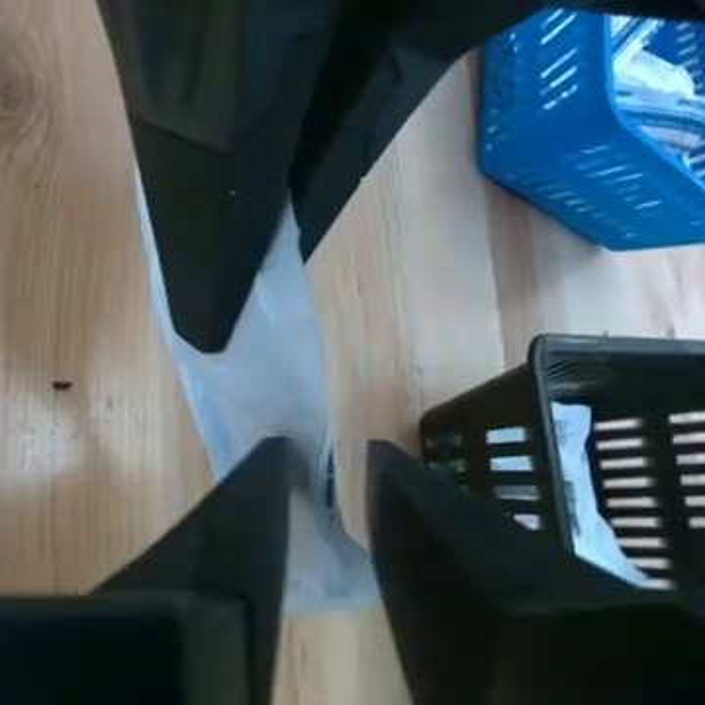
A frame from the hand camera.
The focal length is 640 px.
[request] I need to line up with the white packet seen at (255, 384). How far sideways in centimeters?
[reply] left 1.2 cm
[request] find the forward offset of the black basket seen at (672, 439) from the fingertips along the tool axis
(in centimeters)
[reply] 9.3 cm
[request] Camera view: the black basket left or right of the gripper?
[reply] right
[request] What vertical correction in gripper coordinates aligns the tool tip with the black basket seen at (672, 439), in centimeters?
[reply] down 4.5 cm
